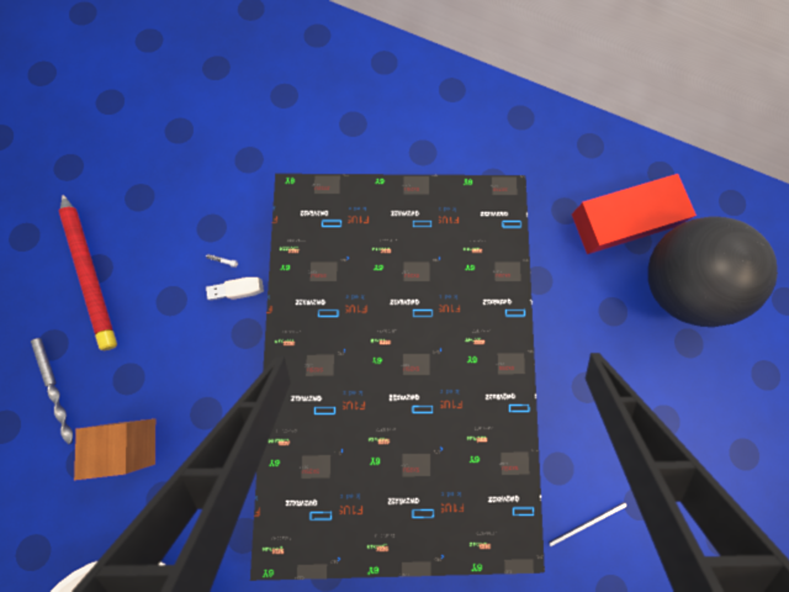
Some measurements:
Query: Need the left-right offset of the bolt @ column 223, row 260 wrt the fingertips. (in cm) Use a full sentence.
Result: To line the gripper up with the bolt @ column 223, row 260, it needs to move 13.9 centimeters left.
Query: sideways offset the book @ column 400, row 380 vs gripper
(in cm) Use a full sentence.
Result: The lateral move that lines the hand up with the book @ column 400, row 380 is 2.2 centimeters left.
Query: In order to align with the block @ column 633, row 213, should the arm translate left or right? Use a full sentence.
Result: To line up with the block @ column 633, row 213, the gripper must shift right.
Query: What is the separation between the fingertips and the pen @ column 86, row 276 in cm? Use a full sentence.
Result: From the end effector fingertips to the pen @ column 86, row 276 it is 25.8 centimeters.
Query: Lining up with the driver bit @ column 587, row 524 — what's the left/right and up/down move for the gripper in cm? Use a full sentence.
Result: For the TCP to aim directly at the driver bit @ column 587, row 524, the required in-plane correction is 9.1 centimeters right and 15.8 centimeters down.
